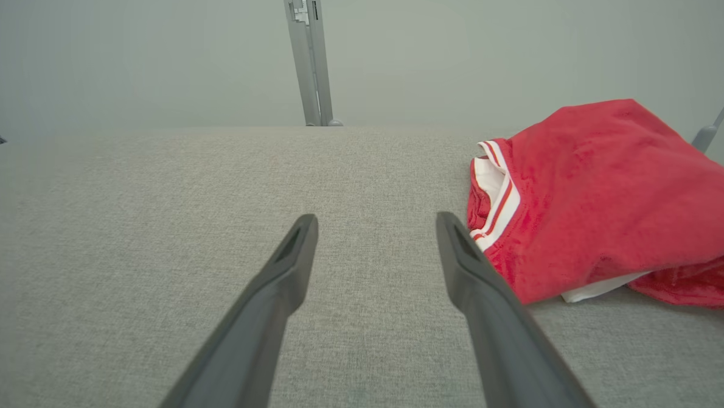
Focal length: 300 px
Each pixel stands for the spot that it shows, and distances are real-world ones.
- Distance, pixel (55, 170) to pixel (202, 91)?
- approx 44.7 cm
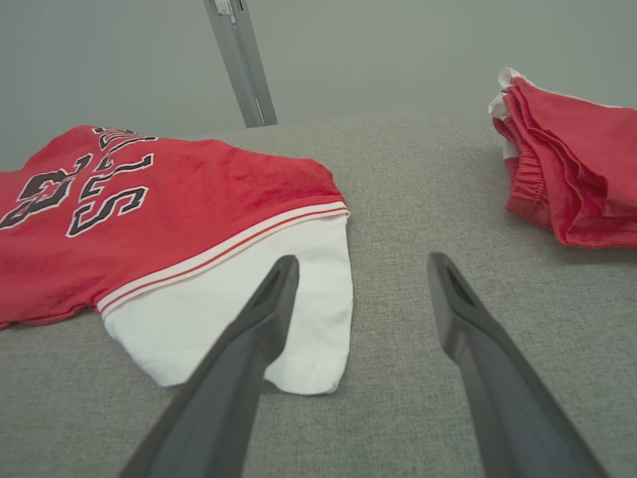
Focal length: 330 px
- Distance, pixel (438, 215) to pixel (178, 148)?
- approx 22.0 cm
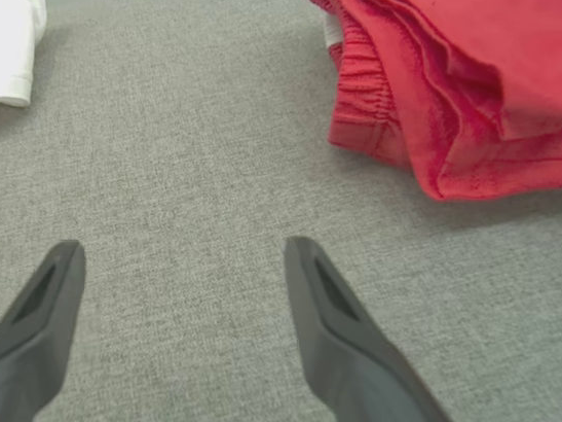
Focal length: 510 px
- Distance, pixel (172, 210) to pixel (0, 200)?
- approx 7.3 cm
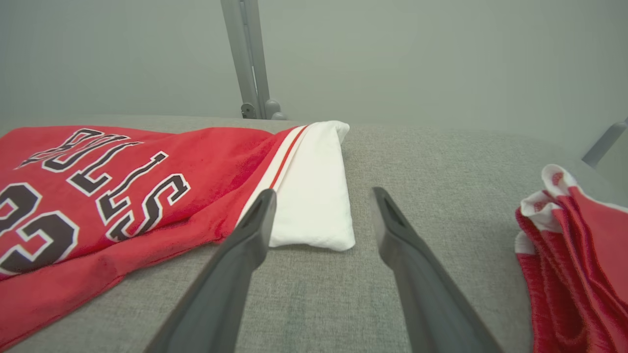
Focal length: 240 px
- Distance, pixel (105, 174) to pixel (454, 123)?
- approx 73.0 cm
